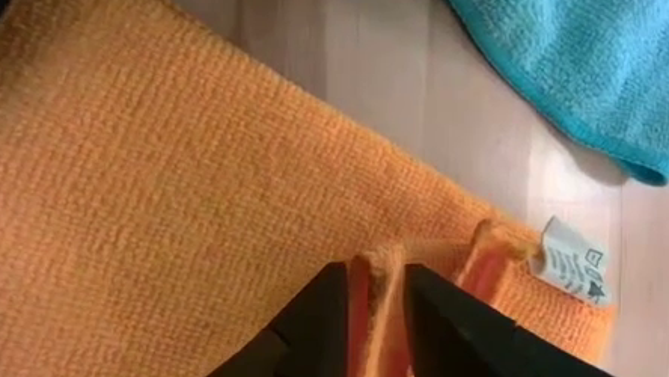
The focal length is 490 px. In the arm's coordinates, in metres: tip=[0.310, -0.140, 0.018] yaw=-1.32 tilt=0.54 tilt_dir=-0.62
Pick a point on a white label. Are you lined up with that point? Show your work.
White label: pixel (570, 263)
Where the gripper would land: (377, 279)
Gap right in the picture ≈ 0.060 m
Gap up in the picture ≈ 0.000 m
Picture right, in the arm's axes = (cos(yaw), sin(yaw)) = (cos(-1.32), sin(-1.32)) = (0.248, -0.969)
Picture up, in the arm's axes = (-sin(yaw), cos(yaw)) = (0.969, 0.248)
Move = gap right × picture right + gap up × picture up = 0.060 × (0.248, -0.969) + 0.000 × (0.969, 0.248) = (0.015, -0.058) m
Goal = tip + move = (0.310, -0.140) + (0.015, -0.058) = (0.325, -0.198) m
Length of the move = √(0.015² + (-0.058)²) = 0.060 m
Lined up (within 0.02 m)? 0.060 ≥ 0.02, so no
